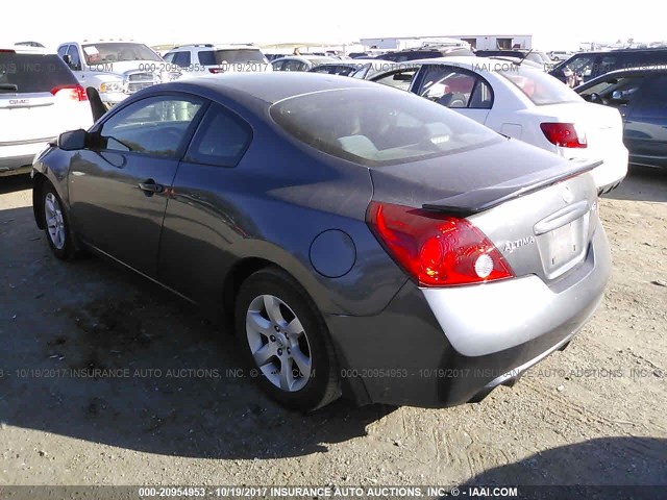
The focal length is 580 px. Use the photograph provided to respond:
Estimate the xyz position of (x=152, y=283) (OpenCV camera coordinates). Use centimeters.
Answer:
(-112, 21, 359)

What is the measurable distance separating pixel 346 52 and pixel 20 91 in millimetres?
32945

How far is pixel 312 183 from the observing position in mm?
2582

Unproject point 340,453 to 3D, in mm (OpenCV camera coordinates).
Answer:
(31, 926, 2625)

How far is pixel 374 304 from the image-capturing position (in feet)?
7.54

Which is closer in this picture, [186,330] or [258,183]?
[258,183]

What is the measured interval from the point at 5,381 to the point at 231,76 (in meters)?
2.18

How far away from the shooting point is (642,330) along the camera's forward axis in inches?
143

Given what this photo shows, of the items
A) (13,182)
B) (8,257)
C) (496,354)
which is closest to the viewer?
(496,354)

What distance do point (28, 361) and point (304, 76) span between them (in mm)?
2362

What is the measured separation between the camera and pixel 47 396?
3.03 m

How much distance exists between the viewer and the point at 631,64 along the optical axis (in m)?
11.9

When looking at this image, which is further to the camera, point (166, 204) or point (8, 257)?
point (8, 257)

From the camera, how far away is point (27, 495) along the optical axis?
241cm

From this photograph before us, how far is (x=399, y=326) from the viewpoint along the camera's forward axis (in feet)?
7.43

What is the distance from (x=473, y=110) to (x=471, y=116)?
0.06m

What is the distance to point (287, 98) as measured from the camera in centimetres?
314

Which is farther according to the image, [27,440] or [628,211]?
[628,211]

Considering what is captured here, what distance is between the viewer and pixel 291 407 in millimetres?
2838

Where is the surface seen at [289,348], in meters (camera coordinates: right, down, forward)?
(-0.21, 0.47, 2.75)

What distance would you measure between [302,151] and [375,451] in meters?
1.42

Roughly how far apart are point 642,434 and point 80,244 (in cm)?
384

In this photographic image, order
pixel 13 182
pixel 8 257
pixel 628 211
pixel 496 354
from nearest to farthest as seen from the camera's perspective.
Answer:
1. pixel 496 354
2. pixel 8 257
3. pixel 628 211
4. pixel 13 182
